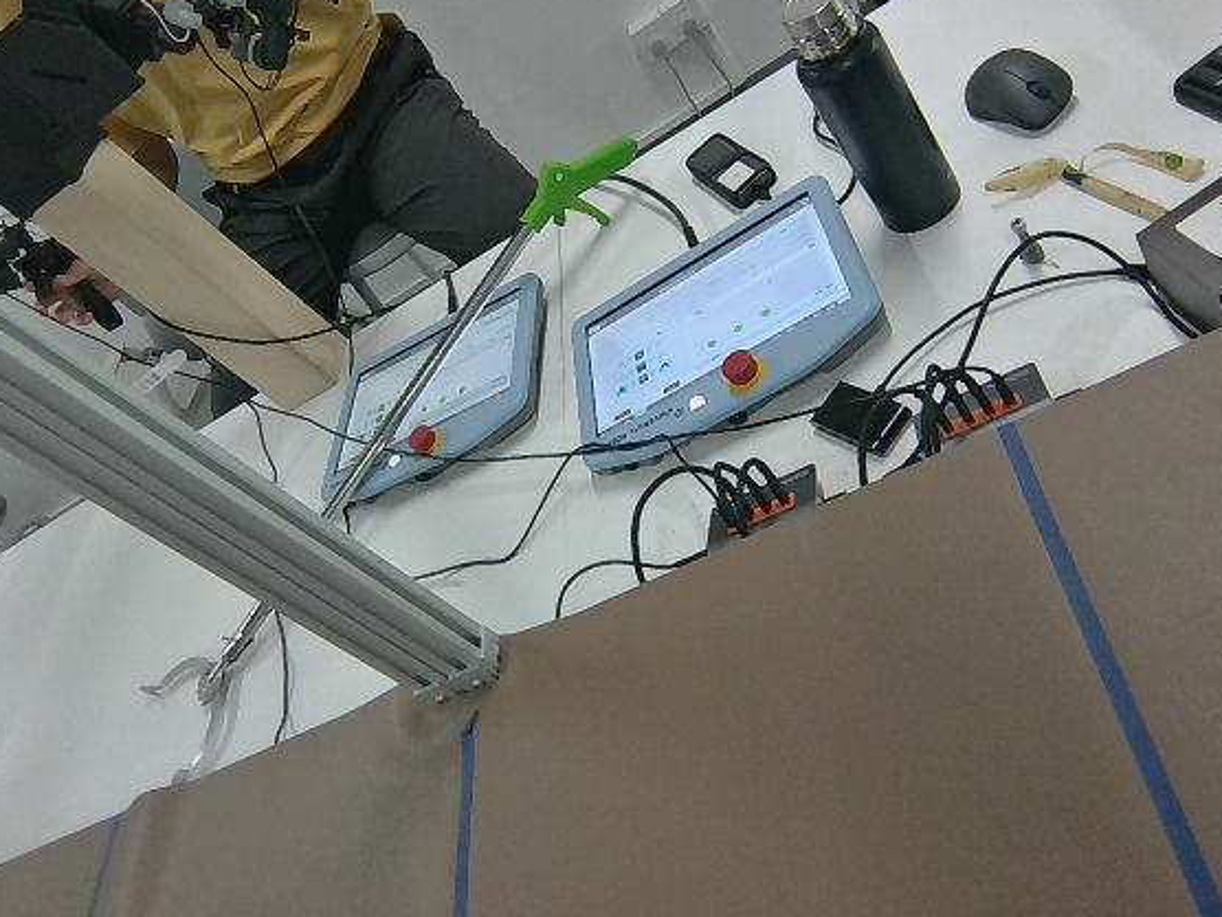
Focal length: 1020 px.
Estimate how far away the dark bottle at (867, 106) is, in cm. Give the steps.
True size ~ 6.7 cm
Edges: (830, 127), (907, 86)
Size in the image = sqrt((907 - 830)**2 + (127 - 86)**2) = 87 px
Distance = focal length * true size / size in the image = 1020 * 6.7 / 87 = 78.6 cm
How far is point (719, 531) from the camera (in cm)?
77.9
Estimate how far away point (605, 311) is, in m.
1.037
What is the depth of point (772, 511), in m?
0.748
